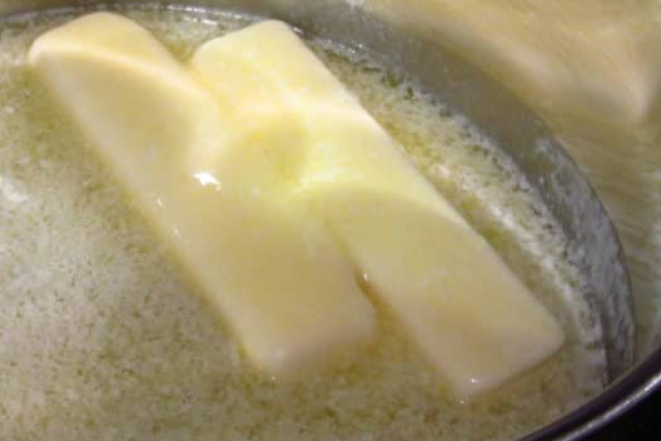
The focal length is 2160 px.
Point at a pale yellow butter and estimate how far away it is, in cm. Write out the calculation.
Position in the image: (377, 209)
Edge pixels: (224, 38), (521, 371)
Apparent size = √((521 - 224)² + (371 - 38)²) = 446 px
True size ≈ 8.5 cm
Depth = focal length · true size / apparent size = 2160 · 8.5 / 446 = 41.2 cm
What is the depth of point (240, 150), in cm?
42.2
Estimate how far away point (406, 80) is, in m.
0.46
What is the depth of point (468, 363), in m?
0.39
